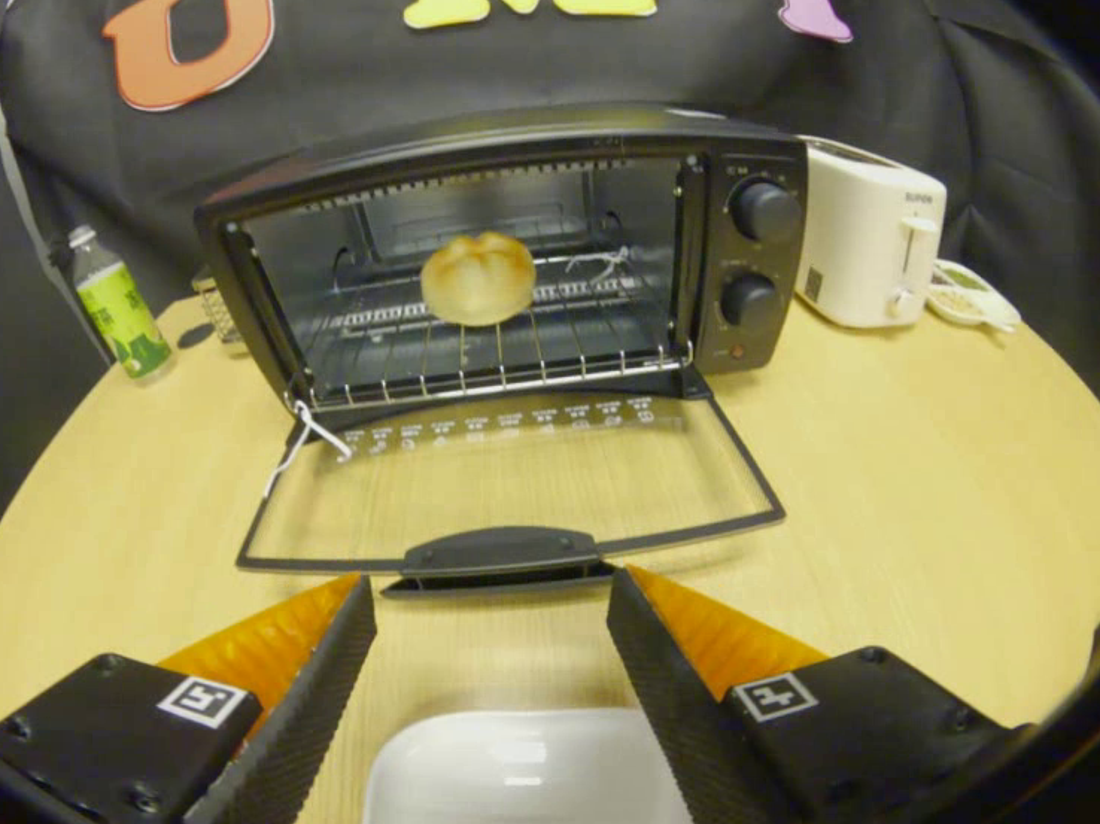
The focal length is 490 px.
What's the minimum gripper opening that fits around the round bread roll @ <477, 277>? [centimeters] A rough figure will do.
It's about 7 cm across.
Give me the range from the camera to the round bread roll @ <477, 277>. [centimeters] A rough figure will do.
Roughly 26 cm from the viewpoint.
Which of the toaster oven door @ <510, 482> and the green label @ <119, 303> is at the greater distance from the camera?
The green label, by depth.
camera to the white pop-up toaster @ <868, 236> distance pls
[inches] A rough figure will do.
Its depth is about 10 in.
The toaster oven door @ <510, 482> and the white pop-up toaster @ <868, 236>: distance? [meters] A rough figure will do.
Estimated: 0.34 m.
